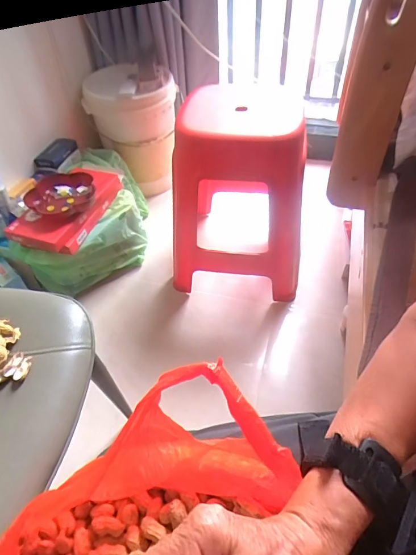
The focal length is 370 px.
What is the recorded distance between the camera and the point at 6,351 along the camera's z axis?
18.04 inches

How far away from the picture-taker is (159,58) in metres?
1.427

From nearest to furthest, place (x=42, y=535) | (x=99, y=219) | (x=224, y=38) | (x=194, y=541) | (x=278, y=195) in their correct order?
(x=194, y=541), (x=42, y=535), (x=278, y=195), (x=99, y=219), (x=224, y=38)

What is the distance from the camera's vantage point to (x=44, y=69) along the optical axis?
41.86 inches

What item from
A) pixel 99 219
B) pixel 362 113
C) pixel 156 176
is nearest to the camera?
pixel 362 113

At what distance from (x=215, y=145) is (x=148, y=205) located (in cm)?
64.7

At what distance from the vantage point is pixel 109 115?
121.2cm

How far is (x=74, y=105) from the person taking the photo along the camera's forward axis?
1199 mm

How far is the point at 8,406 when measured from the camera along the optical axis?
17.25 inches

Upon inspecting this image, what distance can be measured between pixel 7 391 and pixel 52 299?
13.8 cm

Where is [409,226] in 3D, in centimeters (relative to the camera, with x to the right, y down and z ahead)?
(39.0, -9.9, 71.6)

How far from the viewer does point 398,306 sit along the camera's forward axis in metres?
0.603

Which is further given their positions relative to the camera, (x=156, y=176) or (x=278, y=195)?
(x=156, y=176)

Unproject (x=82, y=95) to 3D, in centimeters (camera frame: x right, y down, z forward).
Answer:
(-41.8, -60.6, 123.0)

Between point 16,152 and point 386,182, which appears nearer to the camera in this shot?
point 386,182

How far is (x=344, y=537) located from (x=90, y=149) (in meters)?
1.253

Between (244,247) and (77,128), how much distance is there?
683 mm

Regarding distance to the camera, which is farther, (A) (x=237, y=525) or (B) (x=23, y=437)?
(B) (x=23, y=437)

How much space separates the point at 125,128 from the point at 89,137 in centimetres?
12.8

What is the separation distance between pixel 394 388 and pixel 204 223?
1066 mm

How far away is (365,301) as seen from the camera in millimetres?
644

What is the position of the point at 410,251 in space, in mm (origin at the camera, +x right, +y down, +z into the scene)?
(375, -49, 687)

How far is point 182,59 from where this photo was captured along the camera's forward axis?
4.690 ft
